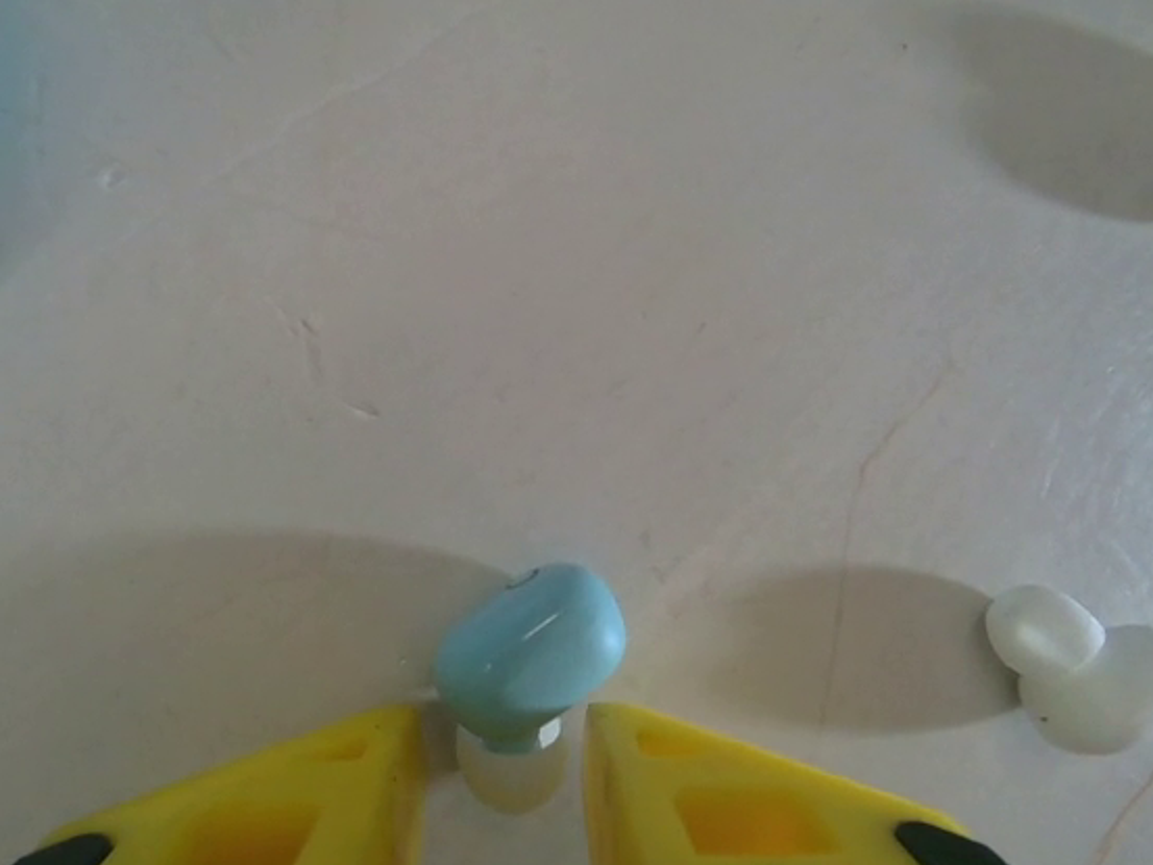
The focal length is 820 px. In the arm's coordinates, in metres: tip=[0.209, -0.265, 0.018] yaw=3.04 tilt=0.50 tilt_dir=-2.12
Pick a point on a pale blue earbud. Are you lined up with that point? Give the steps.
Pale blue earbud: at (532, 647)
Where the gripper would land: (502, 745)
Gap right in the image ≈ 0.002 m
Gap up in the image ≈ 0.013 m
Image right, in the arm's axes = (cos(yaw), sin(yaw)) = (cos(3.04), sin(3.04)) = (-0.995, 0.101)
Image up, in the arm's axes = (-sin(yaw), cos(yaw)) = (-0.101, -0.995)
Move = gap right × image right + gap up × image up = 0.002 × (-0.995, 0.101) + 0.013 × (-0.101, -0.995) = (-0.003, -0.013) m
Goal = tip + move = (0.209, -0.265) + (-0.003, -0.013) = (0.206, -0.278) m
Distance to move = √((-0.003)² + (-0.013)²) = 0.013 m
Lined up (within 0.02 m)? 0.013 < 0.02, so yes
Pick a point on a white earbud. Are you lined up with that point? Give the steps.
White earbud: at (1051, 657)
Where the gripper would land: (502, 745)
Gap right in the image ≈ 0.070 m
Gap up in the image ≈ 0.007 m
Image right, in the arm's axes = (cos(yaw), sin(yaw)) = (cos(3.04), sin(3.04)) = (-0.995, 0.101)
Image up, in the arm's axes = (-sin(yaw), cos(yaw)) = (-0.101, -0.995)
Move = gap right × image right + gap up × image up = 0.070 × (-0.995, 0.101) + 0.007 × (-0.101, -0.995) = (-0.070, 0.000) m
Goal = tip + move = (0.209, -0.265) + (-0.070, 0.000) = (0.139, -0.265) m
Distance to move = √((-0.070)² + 0.000²) = 0.070 m
Lined up (within 0.02 m)? 0.070 ≥ 0.02, so no
